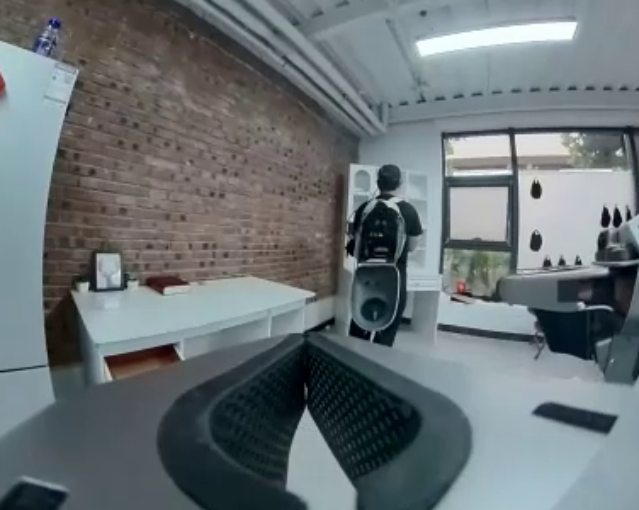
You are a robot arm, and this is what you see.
Which is further into the scene, the spot at pixel (84,58) or the spot at pixel (469,264)? It would be the spot at pixel (469,264).
What distance separates the spot at pixel (480,225) from the camera? Close to 3.13 metres.
Okay, how far behind the spot at pixel (206,9) does the spot at pixel (396,162) sit? It's 2.28 metres deeper.
